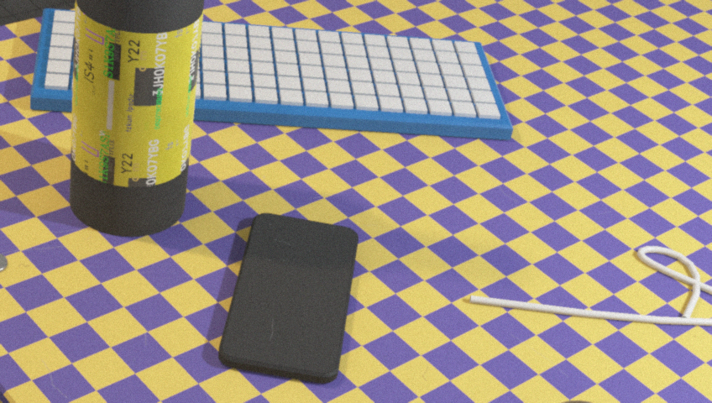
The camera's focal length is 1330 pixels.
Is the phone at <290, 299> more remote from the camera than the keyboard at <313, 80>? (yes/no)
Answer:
no
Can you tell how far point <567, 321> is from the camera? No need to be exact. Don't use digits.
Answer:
eighty-six centimetres
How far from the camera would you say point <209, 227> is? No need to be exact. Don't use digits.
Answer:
eighty-eight centimetres
